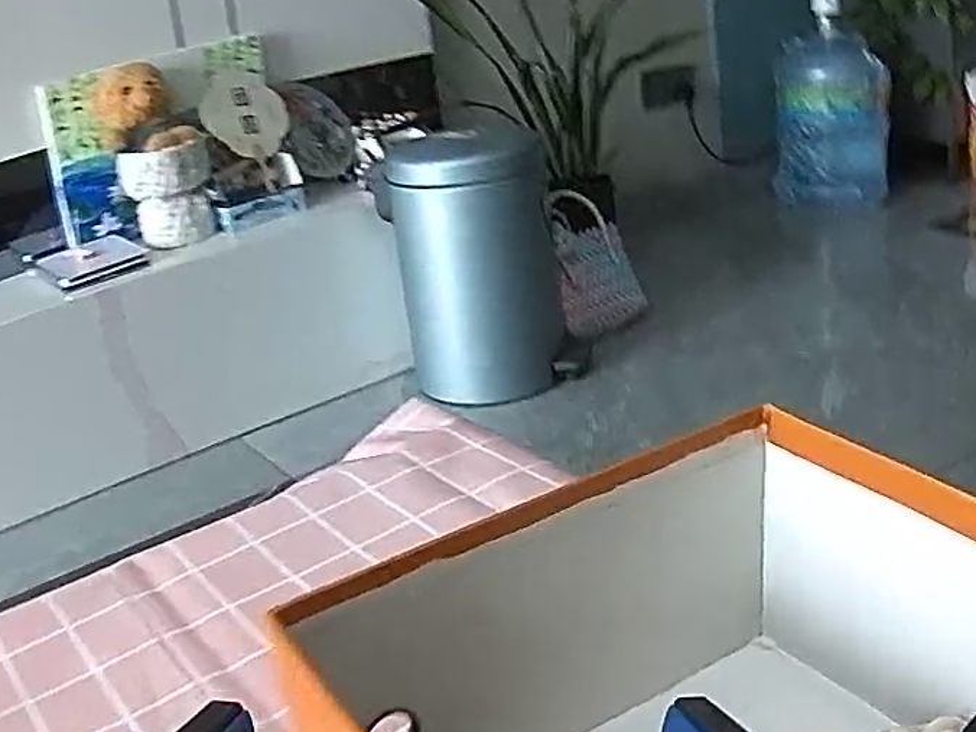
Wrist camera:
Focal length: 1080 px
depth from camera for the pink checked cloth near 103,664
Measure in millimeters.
489 mm
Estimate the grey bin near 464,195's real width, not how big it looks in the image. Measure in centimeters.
23.2 cm
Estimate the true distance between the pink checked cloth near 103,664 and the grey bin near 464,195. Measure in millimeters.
1150 mm
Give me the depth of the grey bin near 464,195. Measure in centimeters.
151.7 cm
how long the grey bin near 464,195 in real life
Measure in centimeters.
42.8 cm
